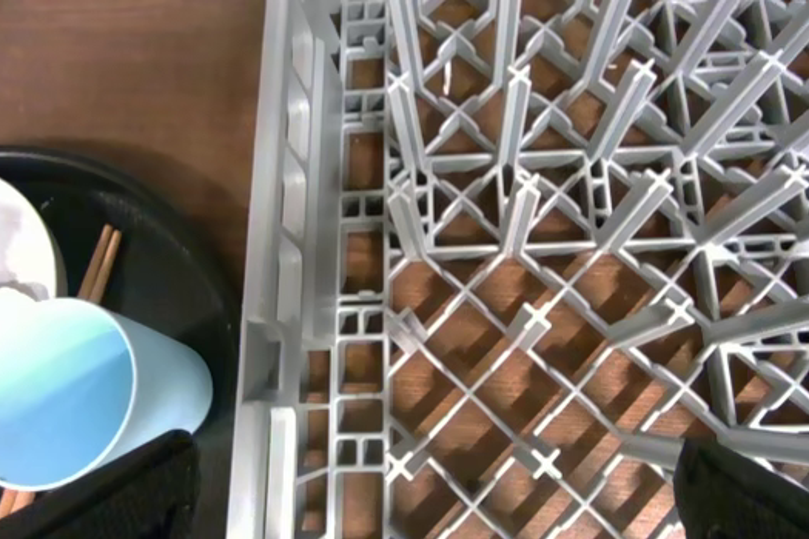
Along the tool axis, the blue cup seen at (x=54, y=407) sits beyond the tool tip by 117 millimetres.
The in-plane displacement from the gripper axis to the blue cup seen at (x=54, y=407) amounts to 183 millimetres to the left and 85 millimetres down.
